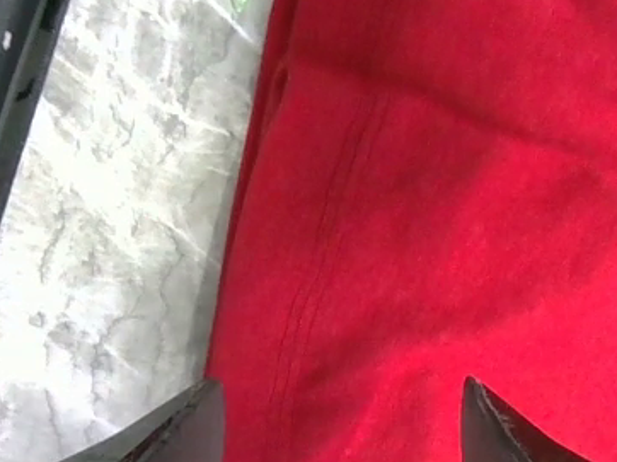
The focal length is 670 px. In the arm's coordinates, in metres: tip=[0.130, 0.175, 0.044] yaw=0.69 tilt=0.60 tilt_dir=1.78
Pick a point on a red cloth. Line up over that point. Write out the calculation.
Red cloth: pixel (488, 191)
Where the gripper would land: (305, 338)
Gap right in the image ≈ 0.052 m
Gap up in the image ≈ 0.036 m
Image right, in the arm's axes = (cos(yaw), sin(yaw)) = (cos(0.69), sin(0.69)) = (0.771, 0.637)
Image up, in the arm's axes = (-sin(yaw), cos(yaw)) = (-0.637, 0.771)
Move = gap right × image right + gap up × image up = 0.052 × (0.771, 0.637) + 0.036 × (-0.637, 0.771) = (0.017, 0.061) m
New position = tip + move = (0.130, 0.175) + (0.017, 0.061) = (0.147, 0.236) m
Length of the move = √(0.017² + 0.061²) = 0.063 m
Lined up before the move (within 0.02 m)? 0.063 ≥ 0.02, so no
